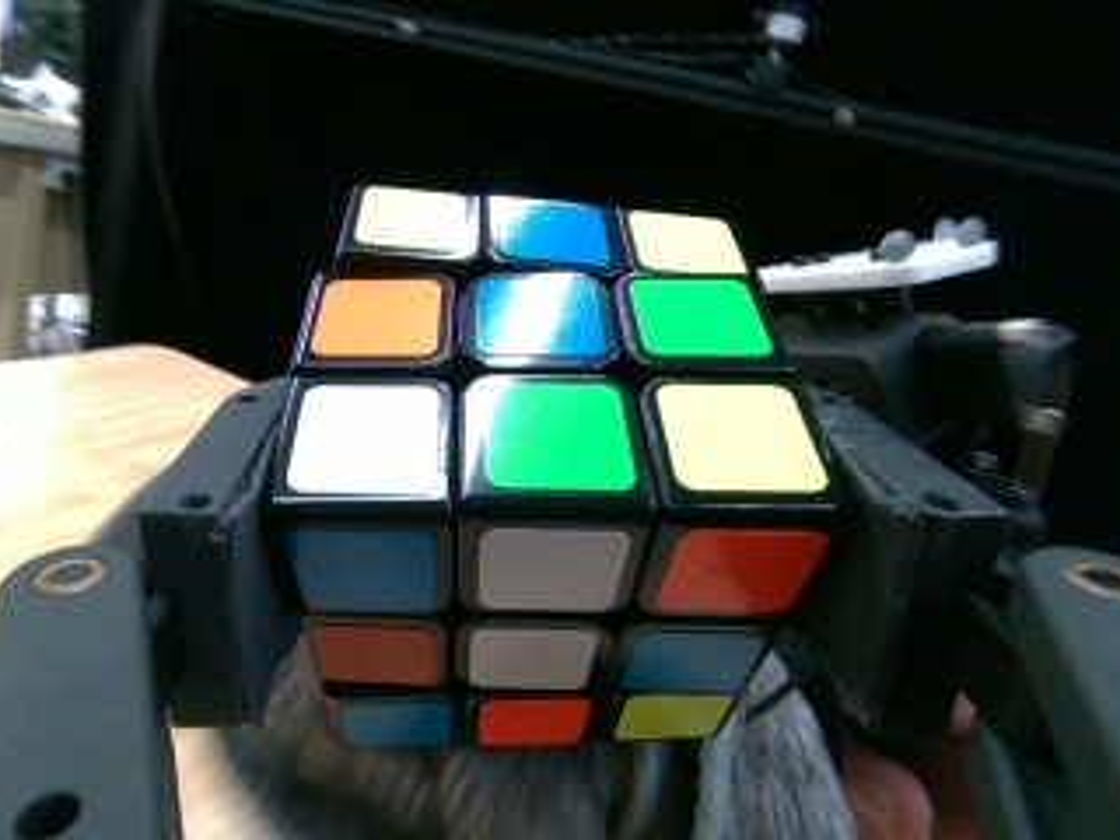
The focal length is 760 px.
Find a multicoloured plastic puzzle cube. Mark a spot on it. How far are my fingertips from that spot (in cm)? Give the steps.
Where the fingertips would meet: at (515, 470), depth ≈ 11.4 cm
Multicoloured plastic puzzle cube: at (558, 488), depth ≈ 7.7 cm
Forward = object depth − fingertip depth = 7.7 − 11.4 = -3.7 cm
Right of the fingertips ≈ 0.1 cm
Down from the fingertips ≈ -0.1 cm
Total distance = √(forward² + right² + down²) = √((-3.7)² + 0.1² + (-0.1)²) = 3.7 cm
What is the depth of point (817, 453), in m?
0.08
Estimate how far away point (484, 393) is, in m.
0.08
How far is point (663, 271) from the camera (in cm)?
9.8
